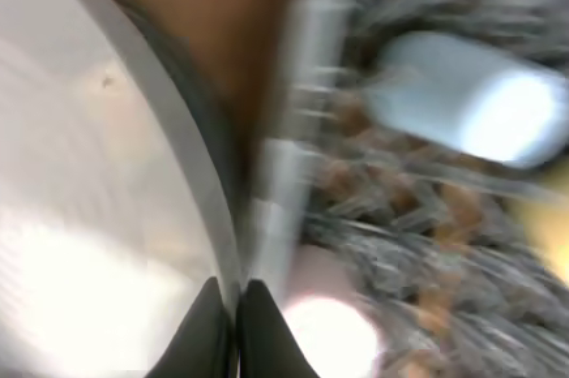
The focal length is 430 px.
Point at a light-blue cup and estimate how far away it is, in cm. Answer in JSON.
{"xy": [473, 107], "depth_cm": 24.1}
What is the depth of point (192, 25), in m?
0.353
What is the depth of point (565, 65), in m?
0.335
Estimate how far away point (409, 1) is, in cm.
31.6
